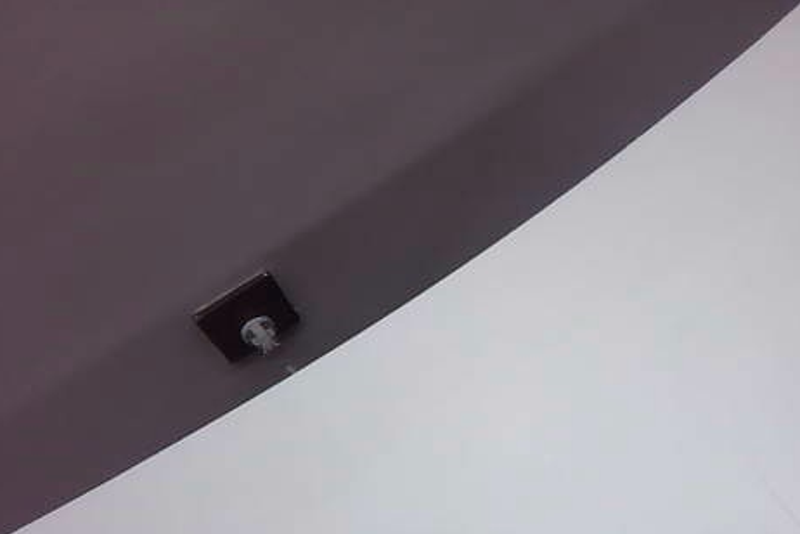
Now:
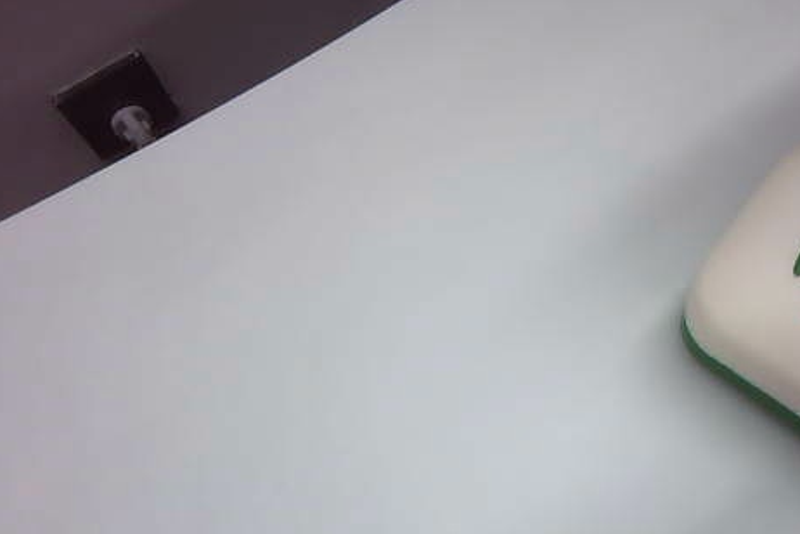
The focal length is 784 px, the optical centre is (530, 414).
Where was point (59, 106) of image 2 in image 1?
[198, 322]
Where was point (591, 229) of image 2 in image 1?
[684, 428]
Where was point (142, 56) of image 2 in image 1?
[270, 275]
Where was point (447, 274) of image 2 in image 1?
[552, 477]
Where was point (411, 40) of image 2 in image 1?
[511, 270]
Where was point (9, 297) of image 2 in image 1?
[169, 517]
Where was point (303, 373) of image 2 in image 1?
out of view
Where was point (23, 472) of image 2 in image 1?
out of view
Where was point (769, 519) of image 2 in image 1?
out of view
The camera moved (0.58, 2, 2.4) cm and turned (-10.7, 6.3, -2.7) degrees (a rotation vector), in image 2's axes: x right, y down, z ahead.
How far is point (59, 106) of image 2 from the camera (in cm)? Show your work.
Same point in image 1: (198, 322)
Lens distortion: small
Corrected for the turn = (198, 322) rotated by (10.7, -6.3, 2.7) degrees = (82, 139)
Parallax in y = 139 - 106 = 33 px
Pixels from centre = 139 - 414 = -275 px
Depth = (focal length * move down - pixels from centre * move ahead) / parallax = (784 * 2 - (-275) * 2.4) / 33 = (1568 - (-660)) / 33 = 2228 / 33 = 67.5 cm
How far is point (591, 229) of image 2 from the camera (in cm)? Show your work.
Same point in image 1: (684, 428)
Lens distortion: small
Corrected for the turn = (684, 428) rotated by (10.7, -6.3, 2.7) degrees = (600, 286)
Parallax in y = 286 - 229 = 57 px
Pixels from centre = 286 - 414 = -128 px
Depth = (focal length * move down - pixels from centre * move ahead) / parallax = (784 * 2 - (-128) * 2.4) / 57 = (1568 - (-307.2)) / 57 = 1875.2 / 57 = 32.9 cm
